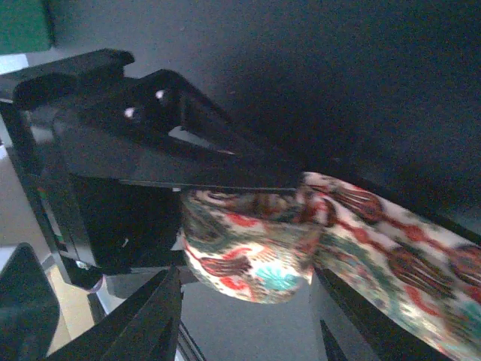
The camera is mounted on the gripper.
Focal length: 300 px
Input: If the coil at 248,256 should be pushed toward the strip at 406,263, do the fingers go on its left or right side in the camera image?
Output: Left
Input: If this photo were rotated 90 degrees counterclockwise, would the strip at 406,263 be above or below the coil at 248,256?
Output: Above
